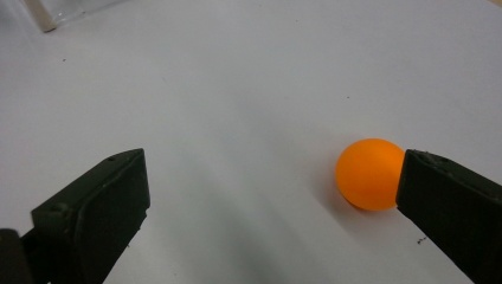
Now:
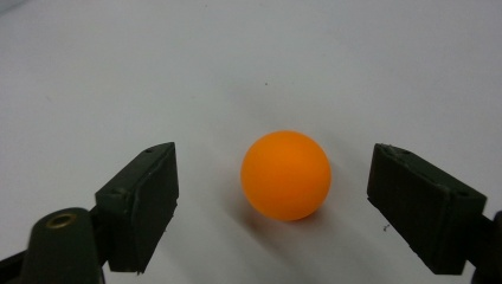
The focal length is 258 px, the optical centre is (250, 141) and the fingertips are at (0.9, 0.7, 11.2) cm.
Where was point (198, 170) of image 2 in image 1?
[290, 161]
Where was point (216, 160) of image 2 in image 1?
[305, 154]
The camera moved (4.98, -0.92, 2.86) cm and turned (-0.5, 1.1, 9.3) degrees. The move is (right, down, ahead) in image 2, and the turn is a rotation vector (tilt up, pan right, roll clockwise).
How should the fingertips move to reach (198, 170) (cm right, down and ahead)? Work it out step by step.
Same point in image 1: (290, 161)
Lens distortion: small
Without the rotation = (290, 161) rotated by (0.5, -1.1, -9.3) degrees = (287, 152)
Parallax in x = 287 - 198 = 89 px
Pixels from centre = 287 - 250 = 37 px
Depth = (focal length * move right - pixels from centre * move ahead) / parallax = (258 * 4.98 - 37 * 2.86) / 89 = (1284.84 - 105.82) / 89 = 1179.02 / 89 = 13.2 cm
Right of the camera = (x - centre x) * depth / focal length = (198 - 250) * 13.2 / 258 = -2.7 cm
Down from the camera = (y - centre y) * depth / focal length = (170 - 141) * 13.2 / 258 = 1.5 cm
From the fingertips = (right, down, depth) - fingertips = (-2.7, 1.5, 13.2) - (0.9, 0.7, 11.2) = (-3.6, 0.8, 2.0) cm
Between the fingers? no
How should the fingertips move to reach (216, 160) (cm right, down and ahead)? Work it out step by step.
Same point in image 1: (305, 154)
Lens distortion: small
Without the rotation = (305, 154) rotated by (0.5, -1.1, -9.3) degrees = (301, 143)
Parallax in x = 301 - 216 = 85 px
Pixels from centre = 301 - 250 = 51 px
Depth = (focal length * move right - pixels from centre * move ahead) / parallax = (258 * 4.98 - 51 * 2.86) / 85 = (1284.84 - 145.86) / 85 = 1138.98 / 85 = 13.4 cm
Right of the camera = (x - centre x) * depth / focal length = (216 - 250) * 13.4 / 258 = -1.8 cm
Down from the camera = (y - centre y) * depth / focal length = (160 - 141) * 13.4 / 258 = 1.0 cm
From the fingertips = (right, down, depth) - fingertips = (-1.8, 1.0, 13.4) - (0.9, 0.7, 11.2) = (-2.7, 0.3, 2.2) cm
Between the fingers? no
